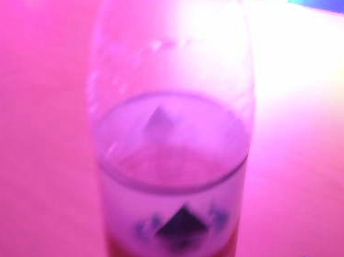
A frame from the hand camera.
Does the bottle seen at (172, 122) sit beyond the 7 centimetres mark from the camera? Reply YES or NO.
YES
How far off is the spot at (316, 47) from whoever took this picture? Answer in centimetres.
approx. 53.5 centimetres
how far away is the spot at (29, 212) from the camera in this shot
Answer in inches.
approx. 12.1 inches
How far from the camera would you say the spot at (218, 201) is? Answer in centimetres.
approx. 15.1 centimetres
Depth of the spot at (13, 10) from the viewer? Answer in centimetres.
approx. 64.9 centimetres
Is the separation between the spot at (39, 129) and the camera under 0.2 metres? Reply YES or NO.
NO
